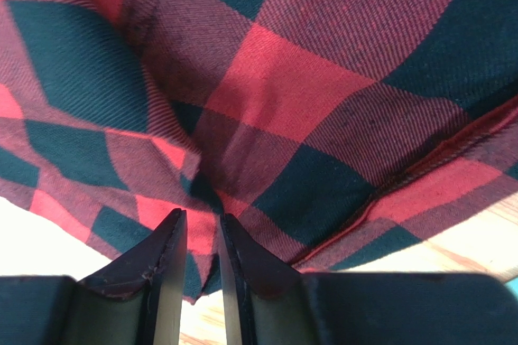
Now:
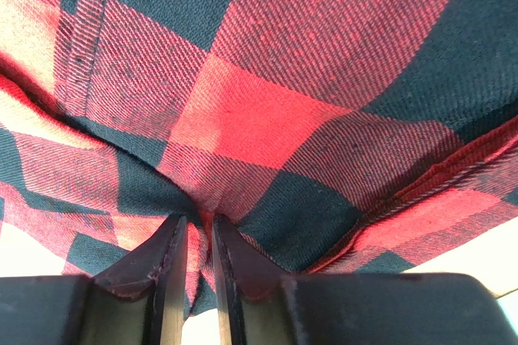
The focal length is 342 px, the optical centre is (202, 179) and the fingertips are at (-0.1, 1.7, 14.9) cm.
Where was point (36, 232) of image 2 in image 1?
[66, 202]
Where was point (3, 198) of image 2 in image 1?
[38, 167]
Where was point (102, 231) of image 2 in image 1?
[126, 205]
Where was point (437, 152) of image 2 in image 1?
[447, 129]
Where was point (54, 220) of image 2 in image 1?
[83, 191]
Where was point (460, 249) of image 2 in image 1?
[465, 224]
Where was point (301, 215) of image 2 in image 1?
[317, 191]
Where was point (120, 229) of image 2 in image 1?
[142, 205]
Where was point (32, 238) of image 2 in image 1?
[61, 206]
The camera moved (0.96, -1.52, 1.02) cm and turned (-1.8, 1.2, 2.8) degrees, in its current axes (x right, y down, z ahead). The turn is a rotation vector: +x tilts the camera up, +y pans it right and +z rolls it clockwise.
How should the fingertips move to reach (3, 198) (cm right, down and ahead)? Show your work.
Match in image 1: (38, 167)
Lens distortion: small
Without the rotation = (38, 167) rotated by (1.8, -1.2, -2.8) degrees = (28, 164)
Disparity in y = 164 − 198 = -34 px
Pixels from centre = 164 − 179 = -15 px
Depth = (focal length × move down − pixels from centre × move ahead) / disparity = (342 × (-1.52) − (-15) × 1.02) / (-34) = (-519.84 − (-15.3)) / (-34) = -504.54 / (-34) = 14.8 cm
Right of the camera = (x − centre x) × depth / focal length = (3 − 202) × 14.8 / 342 = -8.6 cm
Down from the camera = (y − centre y) × depth / focal length = (198 − 179) × 14.8 / 342 = 0.8 cm
Offset = (right, down, depth) − fingertips = (-8.6, 0.8, 14.8) − (-0.1, 1.7, 14.9) = (-8.5, -0.9, -0.1) cm
Is that point where the fingertips would close? no
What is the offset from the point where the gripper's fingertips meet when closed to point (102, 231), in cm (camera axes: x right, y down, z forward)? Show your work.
Match in image 1: (126, 205)
Lens distortion: small
Without the rotation = (126, 205) rotated by (1.8, -1.2, -2.8) degrees = (120, 198)
Disparity in y = 198 − 231 = -33 px
Pixels from centre = 198 − 179 = 19 px
Depth = (focal length × move down − pixels from centre × move ahead) / disparity = (342 × (-1.52) − 19 × 1.02) / (-33) = (-519.84 − 19.38) / (-33) = -539.22 / (-33) = 16.3 cm
Right of the camera = (x − centre x) × depth / focal length = (102 − 202) × 16.3 / 342 = -4.8 cm
Down from the camera = (y − centre y) × depth / focal length = (231 − 179) × 16.3 / 342 = 2.5 cm
Offset = (right, down, depth) − fingertips = (-4.8, 2.5, 16.3) − (-0.1, 1.7, 14.9) = (-4.7, 0.8, 1.4) cm
Is that point where the fingertips would close? maybe
